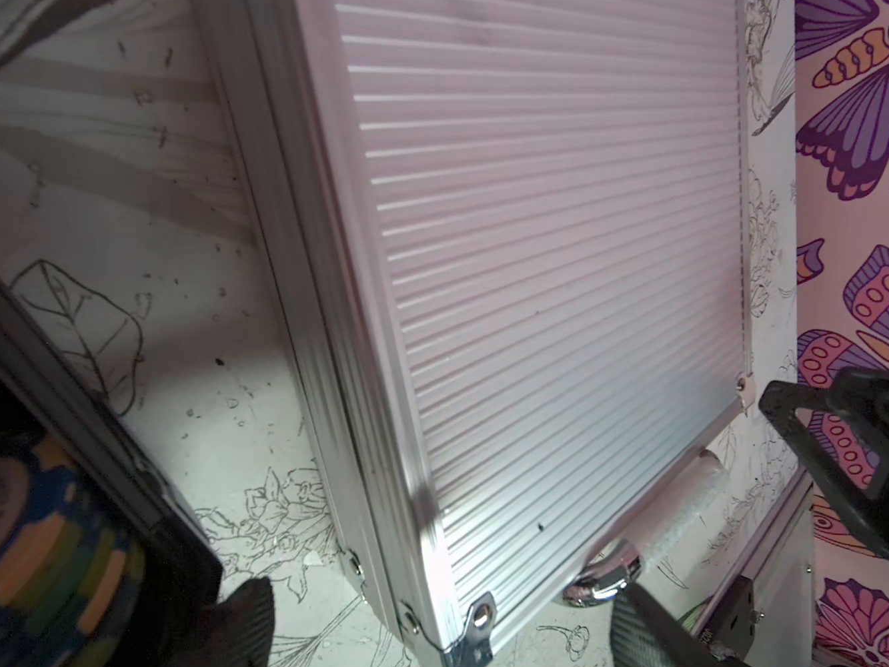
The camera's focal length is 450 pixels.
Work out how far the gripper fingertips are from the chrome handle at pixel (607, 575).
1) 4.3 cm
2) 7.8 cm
2

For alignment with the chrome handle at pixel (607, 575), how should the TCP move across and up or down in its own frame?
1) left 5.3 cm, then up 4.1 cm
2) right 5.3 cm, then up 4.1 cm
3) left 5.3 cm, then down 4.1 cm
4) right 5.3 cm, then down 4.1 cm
4

